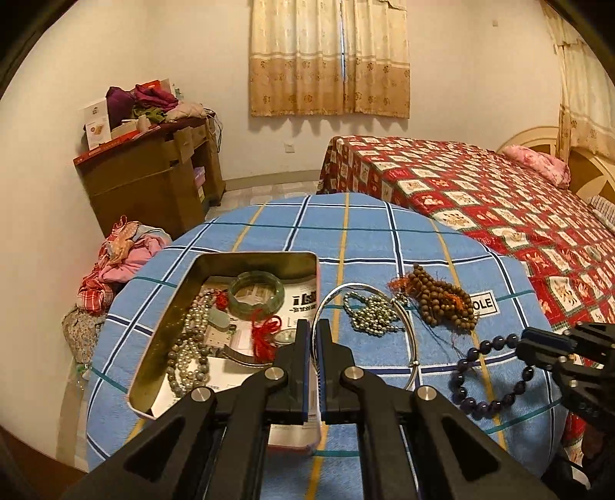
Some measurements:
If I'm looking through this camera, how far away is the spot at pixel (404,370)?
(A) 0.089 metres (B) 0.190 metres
(B)

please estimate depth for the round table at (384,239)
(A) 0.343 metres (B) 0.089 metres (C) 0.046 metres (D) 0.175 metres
(A)

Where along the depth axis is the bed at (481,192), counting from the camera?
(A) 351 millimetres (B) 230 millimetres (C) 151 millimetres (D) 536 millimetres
(D)

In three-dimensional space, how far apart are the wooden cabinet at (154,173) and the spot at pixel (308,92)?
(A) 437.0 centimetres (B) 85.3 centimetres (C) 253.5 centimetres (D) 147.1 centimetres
(D)

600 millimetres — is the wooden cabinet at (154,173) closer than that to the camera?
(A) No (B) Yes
(A)

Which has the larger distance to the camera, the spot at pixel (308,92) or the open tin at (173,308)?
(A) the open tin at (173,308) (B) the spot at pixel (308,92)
(B)

